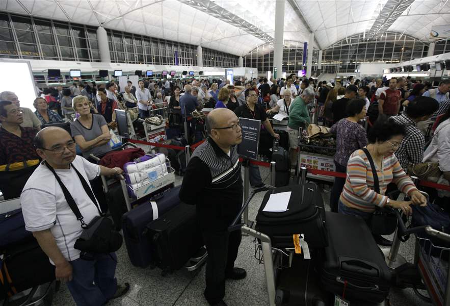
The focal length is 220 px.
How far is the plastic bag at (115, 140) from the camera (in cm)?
388.9
